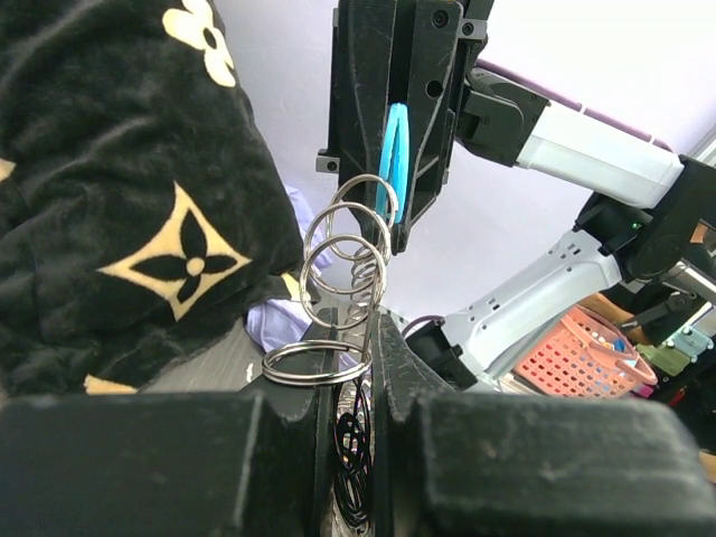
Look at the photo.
Between the surface at x=604, y=76 and the surface at x=179, y=218, the one that comes first in depth is the surface at x=179, y=218.
The surface at x=613, y=332 sits 100.3 cm from the camera.
Out of the surface at x=469, y=119 and the surface at x=465, y=62, the one further from the camera is the surface at x=469, y=119.
From the lens, the surface at x=634, y=177 is about 39.2 cm away.
The estimated depth of the surface at x=107, y=158 from the camera is 38.8 cm.
